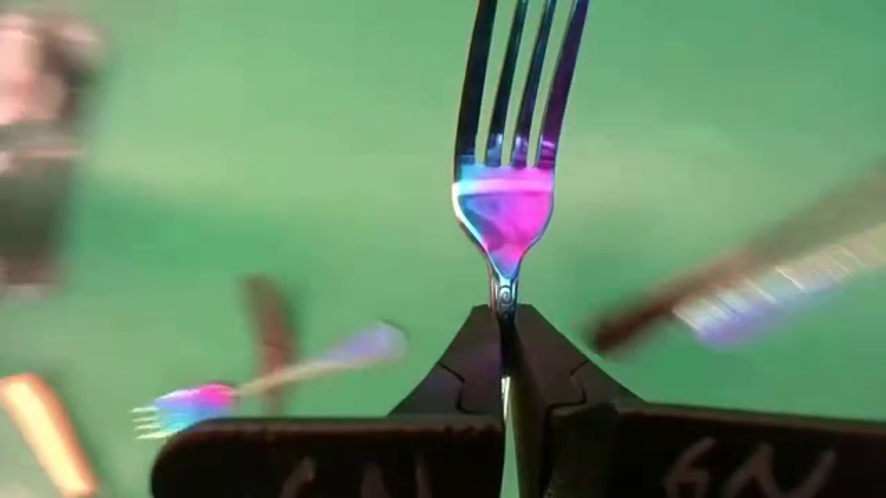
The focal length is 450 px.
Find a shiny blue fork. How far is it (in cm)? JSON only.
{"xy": [503, 192], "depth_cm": 10.9}
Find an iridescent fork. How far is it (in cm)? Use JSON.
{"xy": [191, 406], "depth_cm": 30.0}
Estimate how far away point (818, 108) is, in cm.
17.8
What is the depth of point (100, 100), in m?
0.360
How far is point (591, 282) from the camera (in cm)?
20.8
